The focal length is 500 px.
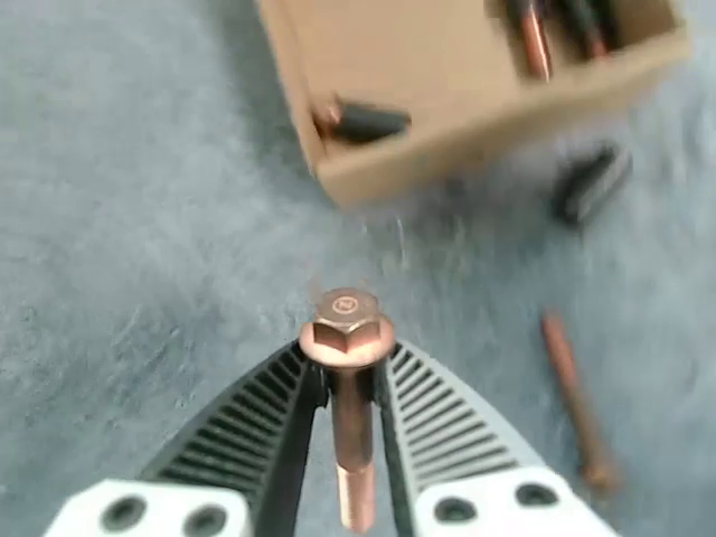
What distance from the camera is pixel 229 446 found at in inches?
3.54

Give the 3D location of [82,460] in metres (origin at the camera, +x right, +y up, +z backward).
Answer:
(-0.144, -0.100, -0.266)

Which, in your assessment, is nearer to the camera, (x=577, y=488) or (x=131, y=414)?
(x=577, y=488)

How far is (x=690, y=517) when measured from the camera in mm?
215

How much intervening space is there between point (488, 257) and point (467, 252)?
1.0 centimetres

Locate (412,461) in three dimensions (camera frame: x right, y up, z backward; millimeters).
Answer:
(9, -32, -84)

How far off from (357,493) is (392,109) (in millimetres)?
189

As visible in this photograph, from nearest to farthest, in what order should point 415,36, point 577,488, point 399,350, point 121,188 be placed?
point 399,350
point 577,488
point 415,36
point 121,188

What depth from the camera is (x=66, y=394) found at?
0.897ft

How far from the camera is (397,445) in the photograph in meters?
0.09

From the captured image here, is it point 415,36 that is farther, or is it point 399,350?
point 415,36

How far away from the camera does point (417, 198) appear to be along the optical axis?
25.6cm

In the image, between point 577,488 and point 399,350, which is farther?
point 577,488

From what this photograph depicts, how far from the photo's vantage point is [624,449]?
22.3cm

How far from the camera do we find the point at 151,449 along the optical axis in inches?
10.25

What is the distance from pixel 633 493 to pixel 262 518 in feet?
0.67

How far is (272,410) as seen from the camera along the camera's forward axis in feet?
0.33

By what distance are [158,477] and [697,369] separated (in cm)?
23.1

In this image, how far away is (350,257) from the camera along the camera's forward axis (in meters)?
0.26

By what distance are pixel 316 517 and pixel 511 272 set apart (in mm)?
149

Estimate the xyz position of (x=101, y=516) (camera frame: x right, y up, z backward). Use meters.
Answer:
(-0.036, -0.035, -0.071)

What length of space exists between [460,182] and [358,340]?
16.1 cm

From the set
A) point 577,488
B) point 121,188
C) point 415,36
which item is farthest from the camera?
point 121,188
